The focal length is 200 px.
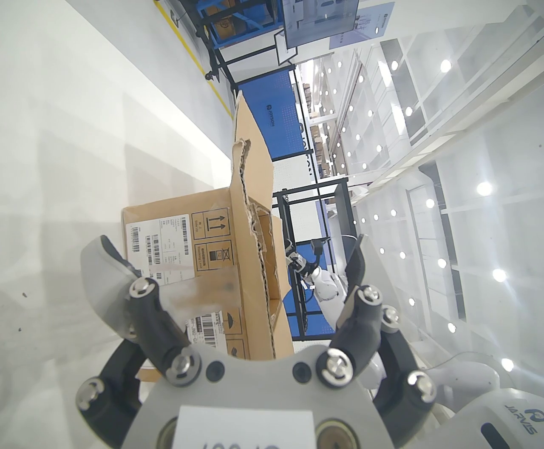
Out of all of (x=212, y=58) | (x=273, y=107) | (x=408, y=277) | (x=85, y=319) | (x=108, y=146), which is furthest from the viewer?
(x=408, y=277)

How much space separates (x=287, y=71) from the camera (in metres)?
3.26

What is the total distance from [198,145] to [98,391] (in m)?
0.56

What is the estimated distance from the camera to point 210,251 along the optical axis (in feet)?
0.78

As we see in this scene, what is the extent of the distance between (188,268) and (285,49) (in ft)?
11.05

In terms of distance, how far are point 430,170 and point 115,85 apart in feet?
18.32

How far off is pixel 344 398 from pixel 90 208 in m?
0.29

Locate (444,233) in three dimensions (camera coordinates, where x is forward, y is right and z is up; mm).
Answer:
(4044, 3833, -104)

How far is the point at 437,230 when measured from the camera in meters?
4.16

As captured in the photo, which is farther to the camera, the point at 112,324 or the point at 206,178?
the point at 206,178

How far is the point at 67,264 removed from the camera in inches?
7.59

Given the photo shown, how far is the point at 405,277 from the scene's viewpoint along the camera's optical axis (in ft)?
15.99

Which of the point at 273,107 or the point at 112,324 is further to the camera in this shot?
the point at 273,107

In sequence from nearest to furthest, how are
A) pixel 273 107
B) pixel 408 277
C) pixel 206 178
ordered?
pixel 206 178 < pixel 273 107 < pixel 408 277

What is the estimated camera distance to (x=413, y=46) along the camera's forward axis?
339.8cm

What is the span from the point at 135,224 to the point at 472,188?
5.11 meters

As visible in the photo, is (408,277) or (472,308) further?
(408,277)

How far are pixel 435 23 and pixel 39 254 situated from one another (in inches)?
184.21

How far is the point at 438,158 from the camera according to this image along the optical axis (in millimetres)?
3984

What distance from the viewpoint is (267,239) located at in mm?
536

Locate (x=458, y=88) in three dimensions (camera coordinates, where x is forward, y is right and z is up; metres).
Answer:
(3.076, 3.315, 2.339)

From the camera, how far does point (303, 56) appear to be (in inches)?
115.50

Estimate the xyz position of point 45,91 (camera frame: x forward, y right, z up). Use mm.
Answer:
(190, -226, 144)
